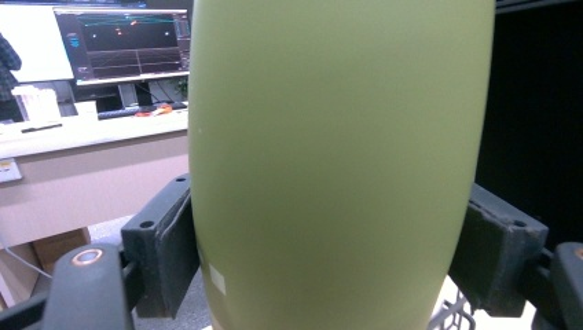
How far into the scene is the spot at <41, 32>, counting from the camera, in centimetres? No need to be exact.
322
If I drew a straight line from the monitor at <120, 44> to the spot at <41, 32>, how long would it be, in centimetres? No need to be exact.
264
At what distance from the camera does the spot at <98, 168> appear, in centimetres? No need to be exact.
125
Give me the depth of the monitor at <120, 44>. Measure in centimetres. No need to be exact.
151
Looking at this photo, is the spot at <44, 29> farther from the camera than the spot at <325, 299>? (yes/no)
Yes
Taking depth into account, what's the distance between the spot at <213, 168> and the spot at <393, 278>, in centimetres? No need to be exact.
4
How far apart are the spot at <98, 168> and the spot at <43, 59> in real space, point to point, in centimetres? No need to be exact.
306
